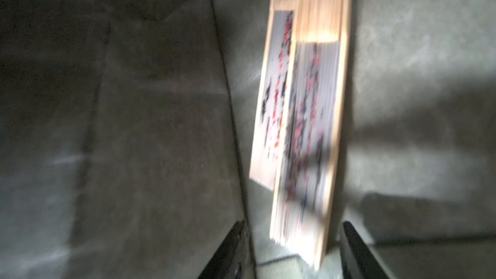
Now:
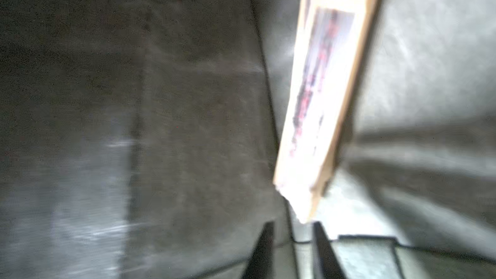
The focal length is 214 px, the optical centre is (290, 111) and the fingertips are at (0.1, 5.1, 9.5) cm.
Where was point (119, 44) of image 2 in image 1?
[72, 55]
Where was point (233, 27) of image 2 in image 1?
[197, 50]
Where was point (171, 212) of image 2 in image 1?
[123, 236]
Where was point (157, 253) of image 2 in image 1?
out of view
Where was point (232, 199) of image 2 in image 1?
[193, 220]
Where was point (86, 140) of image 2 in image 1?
[23, 155]
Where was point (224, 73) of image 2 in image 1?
[186, 94]
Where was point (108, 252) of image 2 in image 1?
out of view
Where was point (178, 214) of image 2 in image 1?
[132, 238]
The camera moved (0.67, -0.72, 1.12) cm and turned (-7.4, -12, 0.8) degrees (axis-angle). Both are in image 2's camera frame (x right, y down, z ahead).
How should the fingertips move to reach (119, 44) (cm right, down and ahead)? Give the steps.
Match in image 1: (72, 55)
Lens distortion: small
Without the rotation = (72, 55) rotated by (7.4, 12, -0.8) degrees = (142, 39)
Disparity in x = 142 − 119 = 23 px
Pixels from centre = 142 − 290 = -148 px
Depth = (focal length × move right − pixels from centre × move ahead) / disparity = (214 × 0.67 − (-148) × 1.12) / 23 = (143.38 − (-165.76)) / 23 = 309.14 / 23 = 13.4 cm
Right of the camera ≈ -10.8 cm
Down from the camera ≈ -4.0 cm
Offset = (right, down, depth) − fingertips = (-10.8, -4.0, 13.4) − (0.1, 5.1, 9.5) = (-10.9, -9.1, 3.9) cm
Would closing now pinch that exact spot? no
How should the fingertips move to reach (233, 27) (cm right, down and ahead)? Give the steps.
Match in image 1: (197, 50)
Lens distortion: small
Without the rotation = (197, 50) rotated by (7.4, 12, -0.8) degrees = (243, 25)
Disparity in x = 243 − 233 = 10 px
Pixels from centre = 243 − 290 = -47 px
Depth = (focal length × move right − pixels from centre × move ahead) / disparity = (214 × 0.67 − (-47) × 1.12) / 10 = (143.38 − (-52.64)) / 10 = 196.02 / 10 = 19.6 cm
Right of the camera ≈ -5.3 cm
Down from the camera ≈ -7.2 cm
Offset = (right, down, depth) − fingertips = (-5.3, -7.2, 19.6) − (0.1, 5.1, 9.5) = (-5.4, -12.3, 10.1) cm
Would closing now pinch that exact spot? no
